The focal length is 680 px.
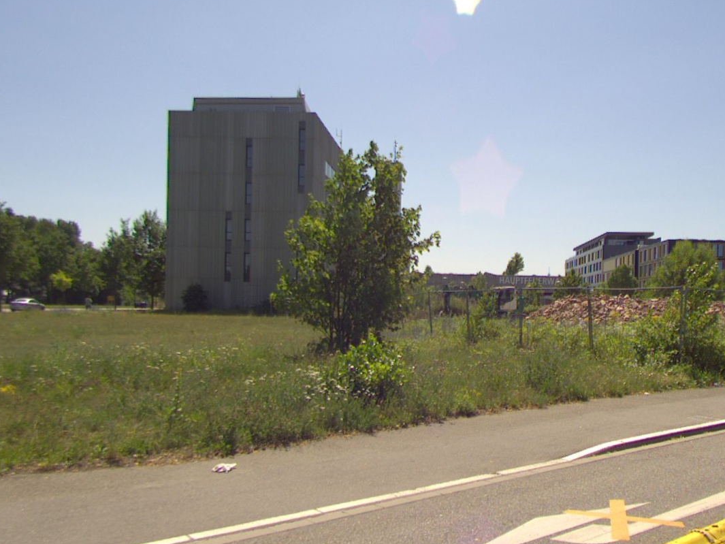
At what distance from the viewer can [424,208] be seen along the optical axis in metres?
17.2

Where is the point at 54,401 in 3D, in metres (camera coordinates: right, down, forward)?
(-3.75, 1.54, 8.65)

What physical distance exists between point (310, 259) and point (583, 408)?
7.93 meters

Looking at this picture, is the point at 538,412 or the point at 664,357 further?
the point at 664,357

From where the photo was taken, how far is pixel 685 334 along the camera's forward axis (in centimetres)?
1386

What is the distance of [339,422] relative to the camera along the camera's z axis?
803 centimetres

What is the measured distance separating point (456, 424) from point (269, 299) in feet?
28.8

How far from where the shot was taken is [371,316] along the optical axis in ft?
53.7

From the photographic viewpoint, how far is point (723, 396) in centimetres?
1105

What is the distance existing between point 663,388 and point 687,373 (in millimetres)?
1229

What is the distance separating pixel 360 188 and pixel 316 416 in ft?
30.7

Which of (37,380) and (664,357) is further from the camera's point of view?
(664,357)

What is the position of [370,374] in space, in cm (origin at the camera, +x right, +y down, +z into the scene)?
(12, 130, 887)

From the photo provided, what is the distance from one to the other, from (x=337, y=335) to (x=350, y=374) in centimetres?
685

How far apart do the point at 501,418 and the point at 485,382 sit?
1.60 metres

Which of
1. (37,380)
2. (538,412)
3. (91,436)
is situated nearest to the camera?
(91,436)

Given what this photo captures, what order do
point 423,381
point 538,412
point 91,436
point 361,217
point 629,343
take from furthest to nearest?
point 361,217 → point 629,343 → point 423,381 → point 538,412 → point 91,436

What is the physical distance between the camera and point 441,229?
1669 centimetres

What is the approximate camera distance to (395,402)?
865 cm

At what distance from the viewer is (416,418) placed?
335 inches

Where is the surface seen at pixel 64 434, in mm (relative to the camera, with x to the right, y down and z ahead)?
(-2849, 1511, 6775)

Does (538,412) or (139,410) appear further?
(538,412)

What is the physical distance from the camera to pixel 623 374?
1228 cm
